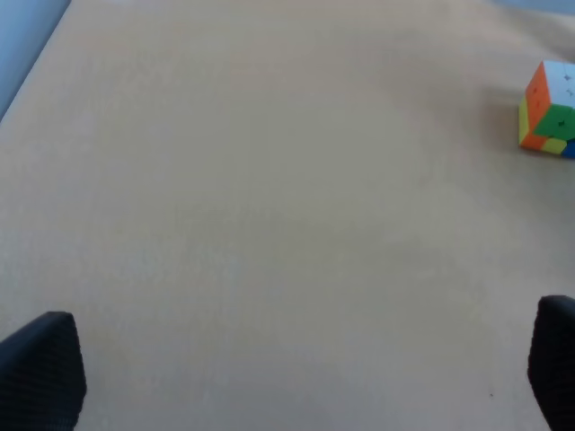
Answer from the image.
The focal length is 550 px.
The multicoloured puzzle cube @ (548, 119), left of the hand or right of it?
From what I can see, right.
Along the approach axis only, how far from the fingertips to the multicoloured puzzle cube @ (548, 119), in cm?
Roughly 34.8 cm ahead of the tips.
